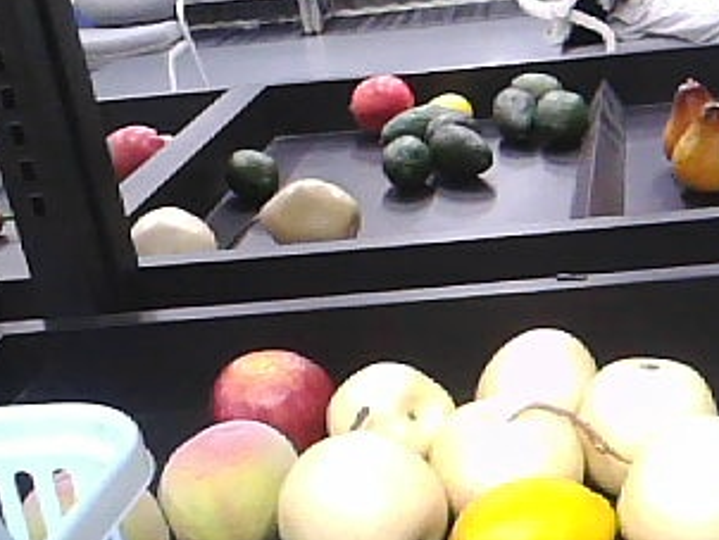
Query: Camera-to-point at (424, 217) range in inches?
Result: 47.2
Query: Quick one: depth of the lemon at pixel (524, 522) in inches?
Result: 21.4
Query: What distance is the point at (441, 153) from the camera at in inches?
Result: 50.8
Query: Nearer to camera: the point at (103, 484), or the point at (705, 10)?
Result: point at (103, 484)
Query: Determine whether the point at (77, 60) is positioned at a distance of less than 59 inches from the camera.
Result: Yes
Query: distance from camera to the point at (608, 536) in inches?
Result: 22.0
